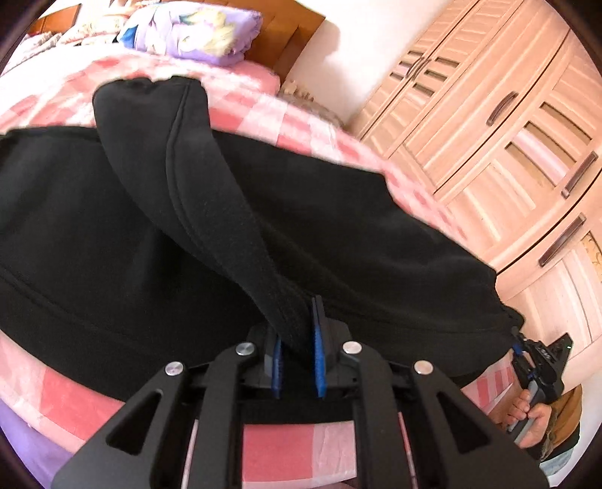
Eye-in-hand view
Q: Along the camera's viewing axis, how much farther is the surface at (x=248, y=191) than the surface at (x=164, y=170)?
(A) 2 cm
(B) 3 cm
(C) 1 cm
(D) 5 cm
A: (D) 5 cm
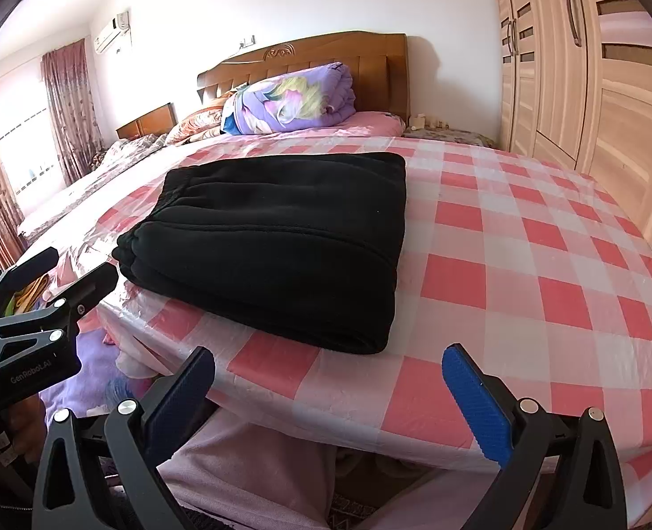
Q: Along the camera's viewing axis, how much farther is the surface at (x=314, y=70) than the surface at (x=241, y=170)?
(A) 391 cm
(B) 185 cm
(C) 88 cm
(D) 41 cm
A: (C) 88 cm
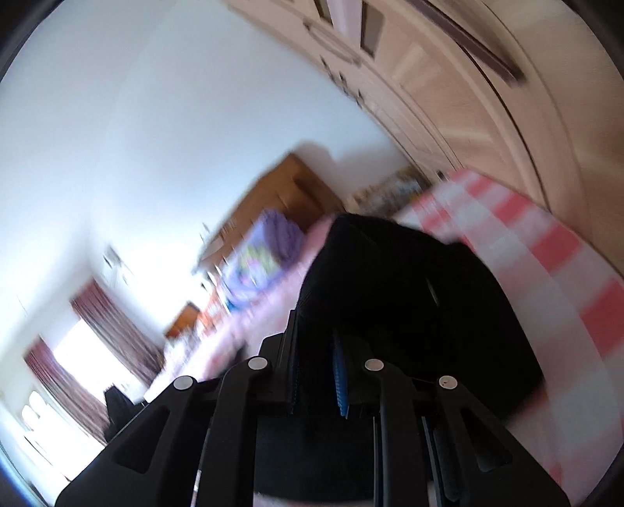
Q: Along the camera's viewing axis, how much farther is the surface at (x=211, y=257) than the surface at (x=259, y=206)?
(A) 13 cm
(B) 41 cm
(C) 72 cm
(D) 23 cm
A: (B) 41 cm
